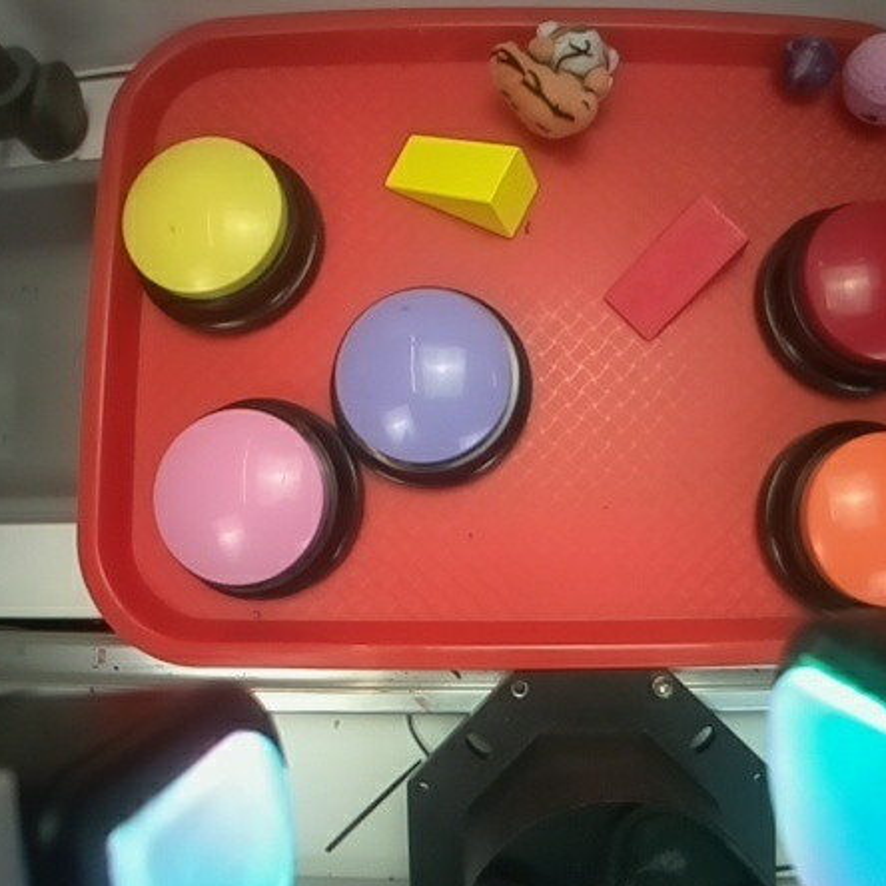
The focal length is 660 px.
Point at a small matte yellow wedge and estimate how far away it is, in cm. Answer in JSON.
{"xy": [463, 182], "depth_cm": 28.1}
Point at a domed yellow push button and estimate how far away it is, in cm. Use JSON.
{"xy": [208, 220], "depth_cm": 26.1}
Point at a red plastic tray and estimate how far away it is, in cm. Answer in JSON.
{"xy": [587, 597], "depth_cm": 28.8}
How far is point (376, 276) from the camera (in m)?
0.298
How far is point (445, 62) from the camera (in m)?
0.307
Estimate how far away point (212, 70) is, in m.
0.303
